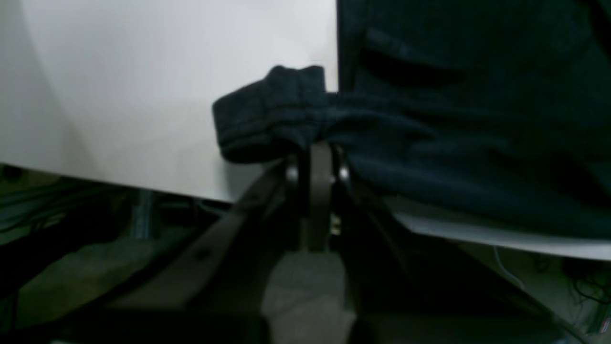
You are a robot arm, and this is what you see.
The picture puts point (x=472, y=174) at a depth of 6.1 inches.
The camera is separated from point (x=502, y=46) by 6.2 inches.
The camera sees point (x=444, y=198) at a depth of 6.1 inches.
